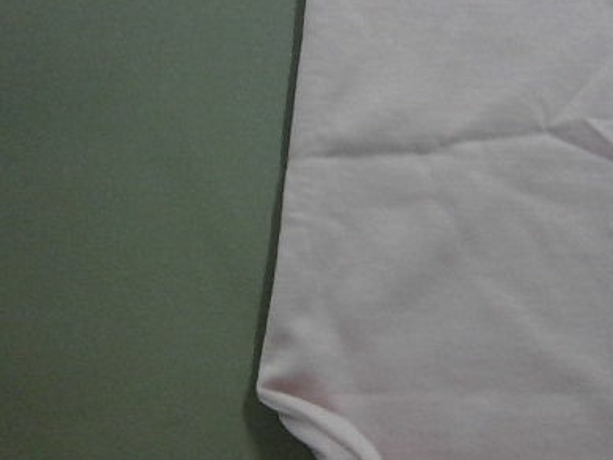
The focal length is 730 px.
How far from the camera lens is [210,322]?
182 mm

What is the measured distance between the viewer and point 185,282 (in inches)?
7.19

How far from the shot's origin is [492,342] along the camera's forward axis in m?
0.189

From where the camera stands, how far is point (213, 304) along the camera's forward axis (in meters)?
0.183

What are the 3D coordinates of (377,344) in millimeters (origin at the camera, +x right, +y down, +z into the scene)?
(18, 29, 185)

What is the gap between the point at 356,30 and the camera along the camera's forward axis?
0.202 metres

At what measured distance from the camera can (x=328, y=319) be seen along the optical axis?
185 millimetres

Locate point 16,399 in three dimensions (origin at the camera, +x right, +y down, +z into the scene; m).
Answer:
(-0.068, 0.040, 0.173)

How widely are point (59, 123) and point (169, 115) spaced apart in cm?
2.8

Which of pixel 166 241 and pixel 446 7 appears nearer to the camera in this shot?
pixel 166 241

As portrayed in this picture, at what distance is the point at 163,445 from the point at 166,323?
0.028 metres

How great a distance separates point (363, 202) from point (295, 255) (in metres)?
0.023

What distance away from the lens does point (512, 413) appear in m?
0.186

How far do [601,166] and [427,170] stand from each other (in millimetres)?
49

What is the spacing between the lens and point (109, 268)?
7.13 inches

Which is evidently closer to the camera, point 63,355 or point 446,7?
point 63,355

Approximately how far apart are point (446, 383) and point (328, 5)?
4.19 inches

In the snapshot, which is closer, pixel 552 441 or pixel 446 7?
pixel 552 441

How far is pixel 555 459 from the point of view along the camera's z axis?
185mm

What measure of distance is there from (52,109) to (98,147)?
15mm

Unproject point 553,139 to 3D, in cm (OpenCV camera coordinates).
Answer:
(6.8, -2.5, 20.2)
